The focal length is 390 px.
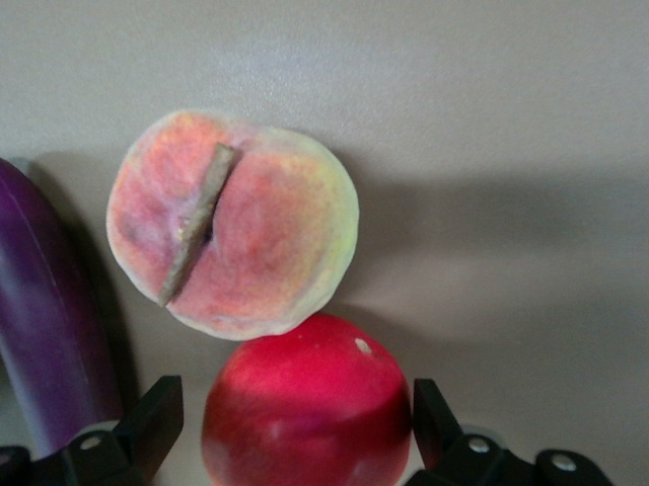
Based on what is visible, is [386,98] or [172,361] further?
[172,361]

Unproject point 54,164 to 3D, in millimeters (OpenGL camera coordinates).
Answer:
(-133, 39, -190)

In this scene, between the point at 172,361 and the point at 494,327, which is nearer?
the point at 494,327

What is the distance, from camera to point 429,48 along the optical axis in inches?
5.83

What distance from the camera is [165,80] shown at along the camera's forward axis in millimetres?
170

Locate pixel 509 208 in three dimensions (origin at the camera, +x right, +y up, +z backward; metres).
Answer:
(0.072, 0.014, -0.155)

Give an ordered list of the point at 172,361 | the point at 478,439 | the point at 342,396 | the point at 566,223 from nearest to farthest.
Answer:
the point at 478,439 → the point at 342,396 → the point at 566,223 → the point at 172,361

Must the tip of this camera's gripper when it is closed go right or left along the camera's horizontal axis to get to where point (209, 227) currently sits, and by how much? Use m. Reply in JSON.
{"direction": "left", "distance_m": 0.024}

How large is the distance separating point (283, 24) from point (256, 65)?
0.063 feet

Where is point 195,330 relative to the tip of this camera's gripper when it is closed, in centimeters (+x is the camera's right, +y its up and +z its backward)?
(-5.5, 1.7, -3.0)

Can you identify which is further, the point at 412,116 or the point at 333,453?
the point at 412,116

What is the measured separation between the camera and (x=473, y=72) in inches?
5.78

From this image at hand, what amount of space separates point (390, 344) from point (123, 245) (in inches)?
4.56

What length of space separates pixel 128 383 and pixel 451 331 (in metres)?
0.170

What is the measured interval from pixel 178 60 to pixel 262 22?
0.131ft

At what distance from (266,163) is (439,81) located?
8.1cm

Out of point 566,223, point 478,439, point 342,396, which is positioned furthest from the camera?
point 566,223

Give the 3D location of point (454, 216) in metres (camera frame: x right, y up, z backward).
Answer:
(0.052, 0.012, -0.159)

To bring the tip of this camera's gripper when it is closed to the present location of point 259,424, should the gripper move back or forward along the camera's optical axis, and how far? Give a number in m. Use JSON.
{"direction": "back", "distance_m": 0.040}

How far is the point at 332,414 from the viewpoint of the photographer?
0.124 meters

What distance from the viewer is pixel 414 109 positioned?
154 mm

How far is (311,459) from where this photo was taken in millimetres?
120

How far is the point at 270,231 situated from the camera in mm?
112

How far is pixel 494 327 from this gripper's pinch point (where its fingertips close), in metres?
0.085

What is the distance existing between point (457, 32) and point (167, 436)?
0.180 metres

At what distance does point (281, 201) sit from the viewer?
11.2 cm

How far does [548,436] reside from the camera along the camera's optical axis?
171mm
